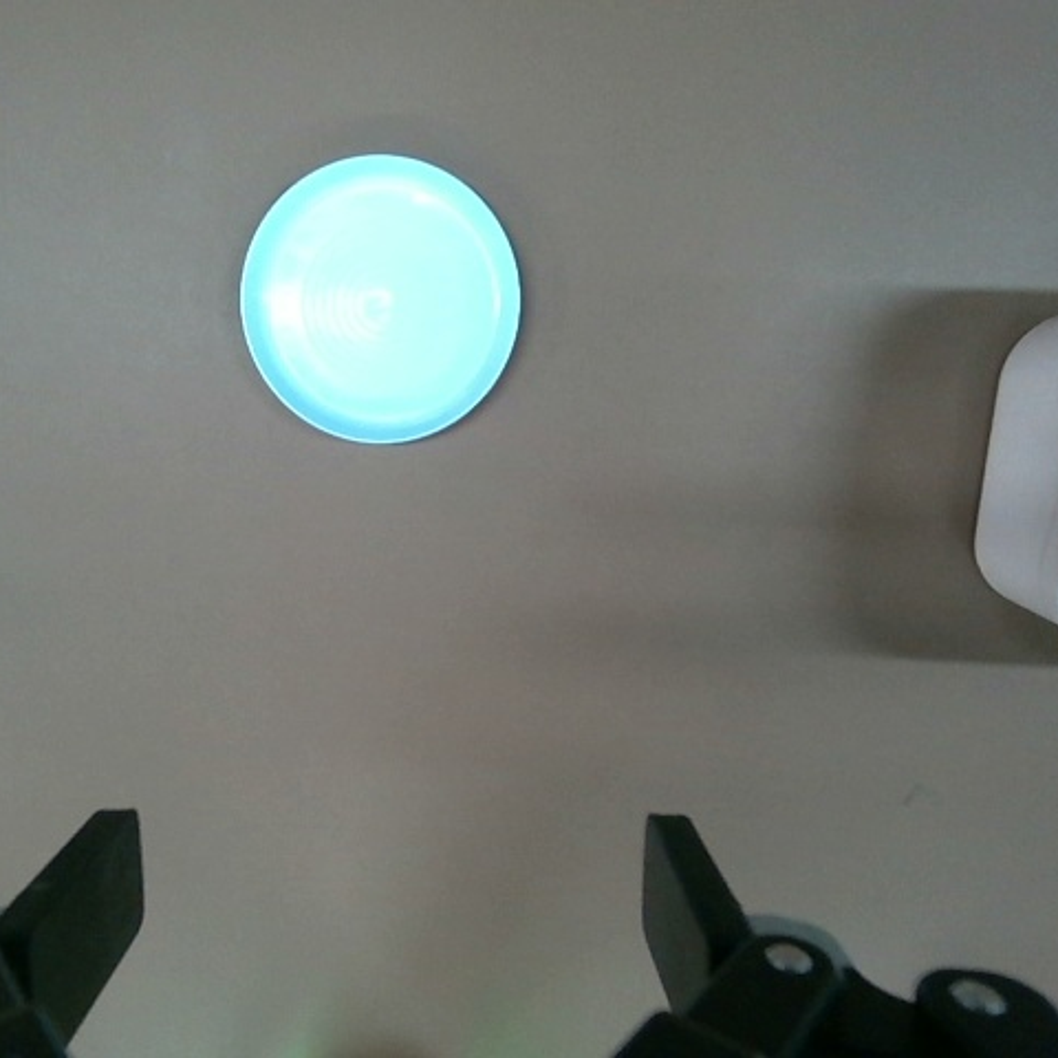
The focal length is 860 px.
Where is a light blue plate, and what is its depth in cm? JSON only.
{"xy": [382, 287], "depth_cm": 57.3}
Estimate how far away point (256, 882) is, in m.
0.660
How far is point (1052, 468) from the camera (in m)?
0.491
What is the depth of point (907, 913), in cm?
64.9
